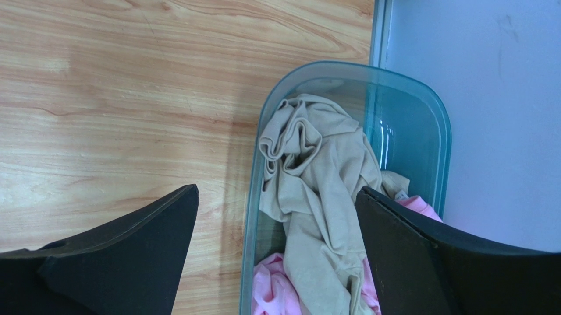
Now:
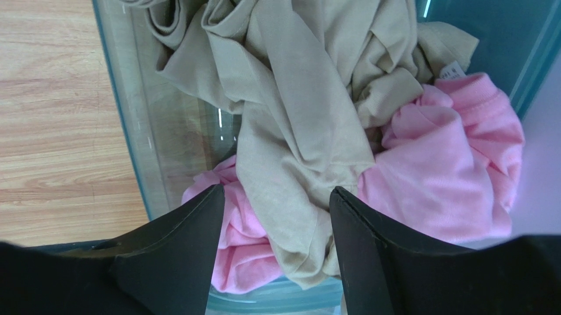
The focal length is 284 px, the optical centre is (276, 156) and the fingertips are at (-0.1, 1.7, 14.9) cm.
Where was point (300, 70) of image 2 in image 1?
[334, 193]
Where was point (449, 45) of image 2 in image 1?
[396, 182]
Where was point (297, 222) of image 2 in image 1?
[330, 296]
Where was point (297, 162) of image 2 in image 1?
[329, 249]
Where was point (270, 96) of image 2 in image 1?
[316, 207]
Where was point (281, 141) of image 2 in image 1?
[317, 237]
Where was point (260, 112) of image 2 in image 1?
[303, 219]
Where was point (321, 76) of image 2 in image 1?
[343, 196]
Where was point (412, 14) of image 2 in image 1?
[377, 166]
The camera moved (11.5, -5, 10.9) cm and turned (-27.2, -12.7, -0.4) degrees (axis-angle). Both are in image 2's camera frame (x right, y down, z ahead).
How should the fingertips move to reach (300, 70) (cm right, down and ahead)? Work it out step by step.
In image 1: (334, 193)
Lens distortion: small
Without the rotation = (334, 193) rotated by (27.2, 12.7, 0.4) degrees = (411, 51)
Shift in x = 411 − 300 = 111 px
Pixels from centre = 411 − 276 = 135 px
Depth = (focal length × move right − pixels from centre × move ahead) ÷ shift = (284 × 11.5 − 135 × 10.9) ÷ 111 = (3266 − 1471.5) ÷ 111 = 1794.5 ÷ 111 = 16.2 cm
Right of the camera = (x − centre x) × depth ÷ focal length = (300 − 276) × 16.2 ÷ 284 = 1.4 cm
Down from the camera = (y − centre y) × depth ÷ focal length = (70 − 156) × 16.2 ÷ 284 = -4.9 cm
From the fingertips = (right, down, depth) − fingertips = (1.4, -4.9, 16.2) − (-0.1, 1.7, 14.9) = (1.5, -6.6, 1.3) cm
If I closed now, would that point be between the fingertips? no
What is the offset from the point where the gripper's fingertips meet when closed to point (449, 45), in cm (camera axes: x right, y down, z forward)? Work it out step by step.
In image 1: (396, 182)
Lens distortion: small
Without the rotation = (396, 182) rotated by (27.2, 12.7, 0.4) degrees = (494, 36)
Shift in x = 494 − 449 = 45 px
Pixels from centre = 494 − 276 = 218 px
Depth = (focal length × move right − pixels from centre × move ahead) ÷ shift = (284 × 11.5 − 218 × 10.9) ÷ 45 = (3266 − 2376.2) ÷ 45 = 889.8 ÷ 45 = 19.8 cm
Right of the camera ≈ 12.2 cm
Down from the camera ≈ -7.9 cm
From the fingertips = (right, down, depth) − fingertips = (12.2, -7.9, 19.8) − (-0.1, 1.7, 14.9) = (12.3, -9.6, 4.9) cm
If I closed now, would that point be between the fingertips? no
